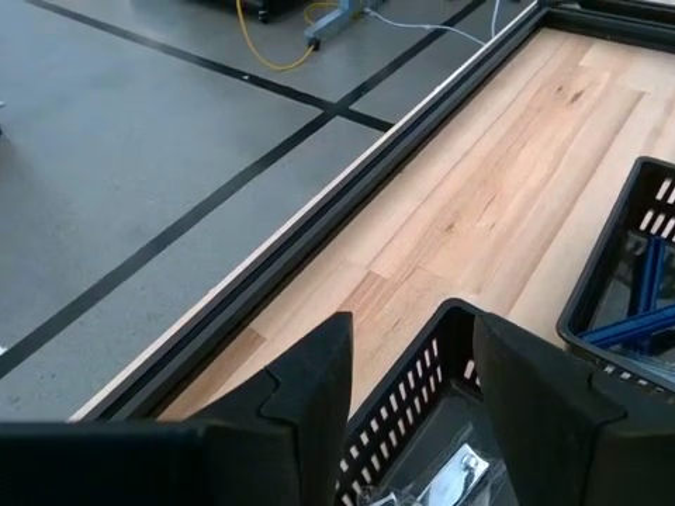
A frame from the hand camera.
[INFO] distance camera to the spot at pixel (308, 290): 30.7 centimeters
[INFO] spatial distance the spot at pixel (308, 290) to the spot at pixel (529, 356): 23.6 centimeters
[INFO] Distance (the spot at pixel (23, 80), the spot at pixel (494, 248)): 306.0 centimeters
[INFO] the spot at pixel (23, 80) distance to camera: 260.2 centimeters
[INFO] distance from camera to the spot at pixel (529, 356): 7.6 centimeters
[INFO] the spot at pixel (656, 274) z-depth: 26.2 centimeters
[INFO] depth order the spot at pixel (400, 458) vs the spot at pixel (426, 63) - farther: the spot at pixel (426, 63)
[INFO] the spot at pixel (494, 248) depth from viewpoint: 31.0 centimeters
